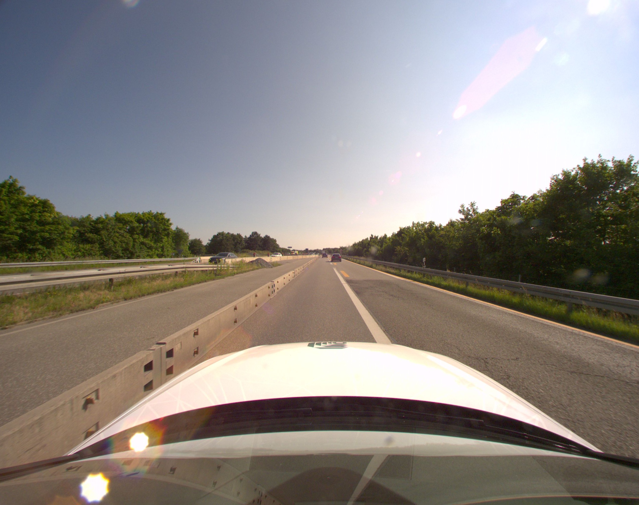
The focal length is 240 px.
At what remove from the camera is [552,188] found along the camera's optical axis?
38.8ft

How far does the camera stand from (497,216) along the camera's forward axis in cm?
1730

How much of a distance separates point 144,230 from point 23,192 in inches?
721

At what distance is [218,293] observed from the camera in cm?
900

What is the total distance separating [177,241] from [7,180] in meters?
32.7

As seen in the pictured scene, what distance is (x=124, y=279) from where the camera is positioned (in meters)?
9.73

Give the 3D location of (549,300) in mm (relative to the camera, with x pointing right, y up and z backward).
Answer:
(6551, -1422, -6946)

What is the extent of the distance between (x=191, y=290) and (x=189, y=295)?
51.9 inches

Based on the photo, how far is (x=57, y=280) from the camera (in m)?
6.89

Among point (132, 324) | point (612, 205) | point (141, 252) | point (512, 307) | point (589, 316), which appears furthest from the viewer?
point (141, 252)

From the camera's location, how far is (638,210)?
8460 millimetres

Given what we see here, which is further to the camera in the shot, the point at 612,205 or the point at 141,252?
the point at 141,252

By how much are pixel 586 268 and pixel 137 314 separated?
620 inches

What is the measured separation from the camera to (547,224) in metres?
12.0

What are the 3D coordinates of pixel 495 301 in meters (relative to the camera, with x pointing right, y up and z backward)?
(5.69, -1.64, -7.91)

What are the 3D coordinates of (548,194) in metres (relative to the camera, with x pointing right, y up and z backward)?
(10.65, 2.63, -11.32)

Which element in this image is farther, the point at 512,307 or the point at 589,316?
the point at 512,307

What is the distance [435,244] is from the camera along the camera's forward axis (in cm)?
2172

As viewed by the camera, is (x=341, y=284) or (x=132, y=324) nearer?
(x=132, y=324)

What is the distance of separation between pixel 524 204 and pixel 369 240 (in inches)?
2001

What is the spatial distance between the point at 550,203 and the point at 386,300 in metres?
10.9

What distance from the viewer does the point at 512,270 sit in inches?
524

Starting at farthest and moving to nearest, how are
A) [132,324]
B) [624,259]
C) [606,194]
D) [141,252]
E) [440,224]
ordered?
[141,252] > [440,224] > [606,194] > [624,259] > [132,324]
